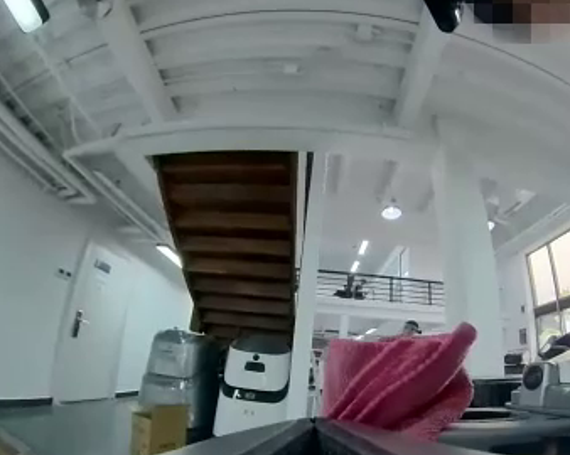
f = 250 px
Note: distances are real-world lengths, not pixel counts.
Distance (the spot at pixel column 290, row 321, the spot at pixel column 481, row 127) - 2.70 meters
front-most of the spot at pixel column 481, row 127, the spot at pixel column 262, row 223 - The spot at pixel column 481, row 127
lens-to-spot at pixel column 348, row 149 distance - 1.83 meters
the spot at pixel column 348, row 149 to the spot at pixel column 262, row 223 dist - 1.06 meters
